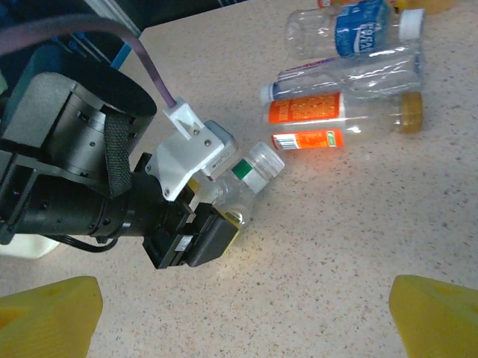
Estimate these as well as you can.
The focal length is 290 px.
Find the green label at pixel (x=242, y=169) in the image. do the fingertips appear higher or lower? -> lower
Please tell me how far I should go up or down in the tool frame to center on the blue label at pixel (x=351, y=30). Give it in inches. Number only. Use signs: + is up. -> 3.2
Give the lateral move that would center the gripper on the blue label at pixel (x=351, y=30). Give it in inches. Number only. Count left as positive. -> -5.0
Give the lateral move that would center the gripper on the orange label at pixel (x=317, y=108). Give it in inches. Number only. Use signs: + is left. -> -3.0
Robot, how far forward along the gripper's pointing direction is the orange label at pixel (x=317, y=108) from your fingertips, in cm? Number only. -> 23.3
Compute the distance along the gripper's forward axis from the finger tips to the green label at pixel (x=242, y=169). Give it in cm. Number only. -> 22.5
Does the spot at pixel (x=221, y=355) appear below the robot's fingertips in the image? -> yes
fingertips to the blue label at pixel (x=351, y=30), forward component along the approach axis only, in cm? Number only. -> 31.6
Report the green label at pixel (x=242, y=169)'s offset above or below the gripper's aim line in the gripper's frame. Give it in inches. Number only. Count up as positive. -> -2.3
